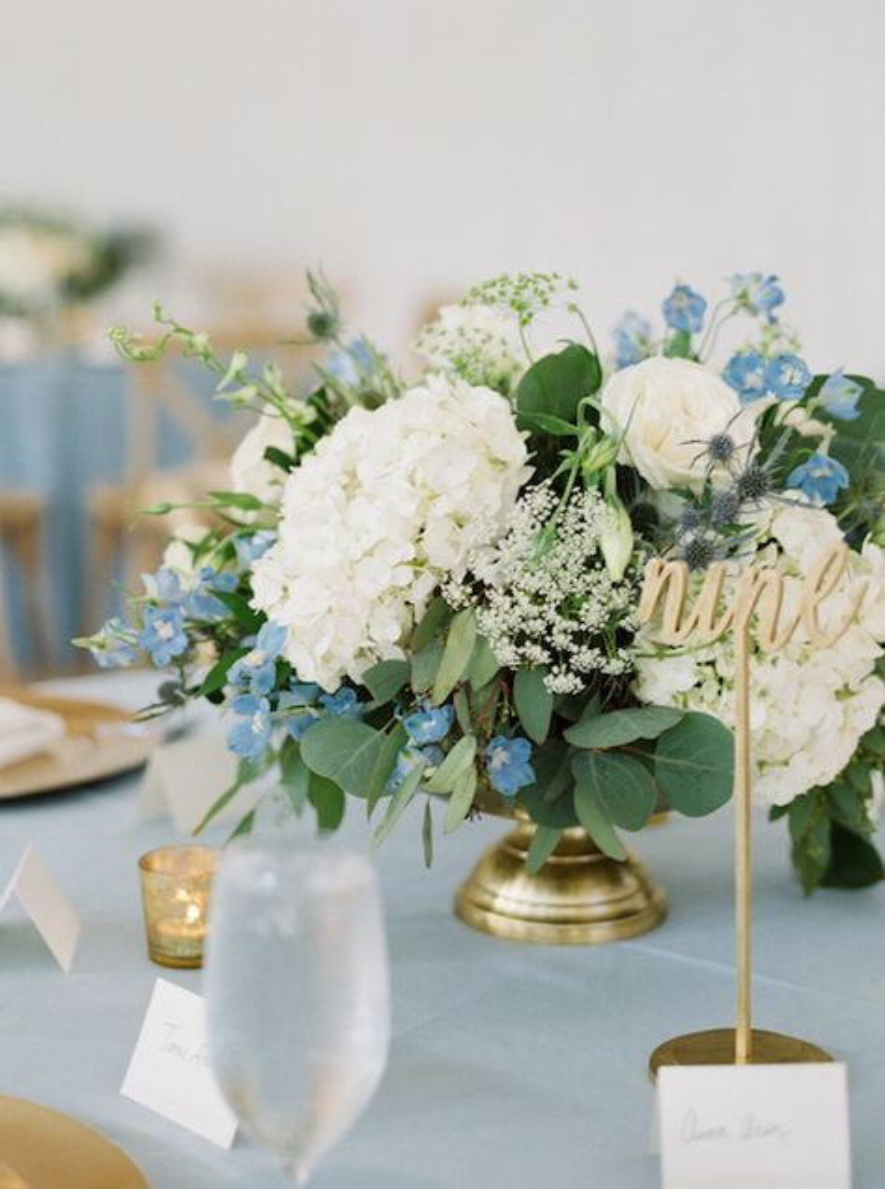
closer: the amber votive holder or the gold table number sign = gold table number sign
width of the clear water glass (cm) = 7.0
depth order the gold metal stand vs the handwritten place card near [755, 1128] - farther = gold metal stand
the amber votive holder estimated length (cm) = 6.9
